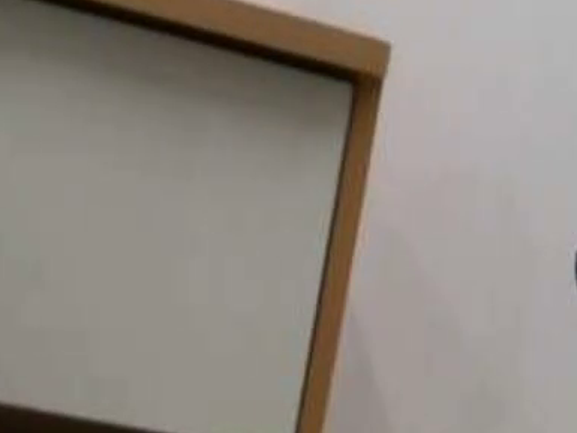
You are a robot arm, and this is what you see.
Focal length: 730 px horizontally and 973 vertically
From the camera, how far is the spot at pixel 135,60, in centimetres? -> 31.4 cm
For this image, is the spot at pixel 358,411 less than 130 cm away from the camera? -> yes
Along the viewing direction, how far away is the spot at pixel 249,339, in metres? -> 0.354 m
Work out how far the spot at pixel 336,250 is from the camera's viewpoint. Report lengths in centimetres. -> 35.9 cm
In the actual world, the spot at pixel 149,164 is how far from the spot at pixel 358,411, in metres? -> 0.461 m
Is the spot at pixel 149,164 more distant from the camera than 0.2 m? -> yes
